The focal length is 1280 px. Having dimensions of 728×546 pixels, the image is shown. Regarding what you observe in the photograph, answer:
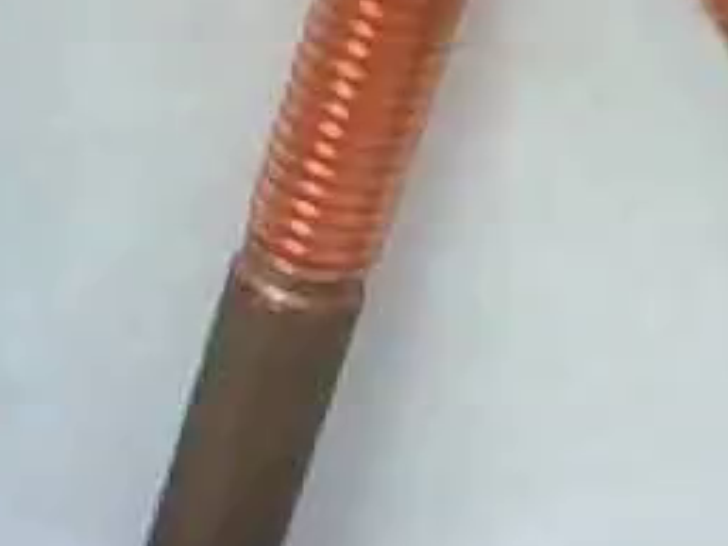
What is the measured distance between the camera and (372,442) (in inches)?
6.15

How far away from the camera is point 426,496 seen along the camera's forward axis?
0.517ft

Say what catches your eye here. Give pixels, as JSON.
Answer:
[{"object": "bolt", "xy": [284, 391]}]

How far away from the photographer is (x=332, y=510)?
0.521ft

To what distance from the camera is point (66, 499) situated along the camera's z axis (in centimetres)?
16.1

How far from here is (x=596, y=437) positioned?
0.154 meters
